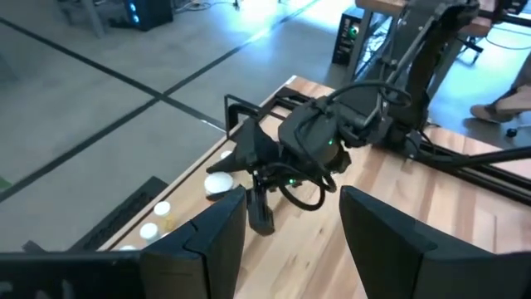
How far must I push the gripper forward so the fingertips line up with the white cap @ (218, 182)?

29.6 centimeters

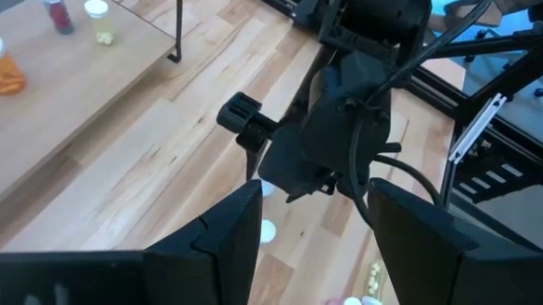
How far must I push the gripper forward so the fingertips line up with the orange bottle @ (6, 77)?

25.8 centimeters

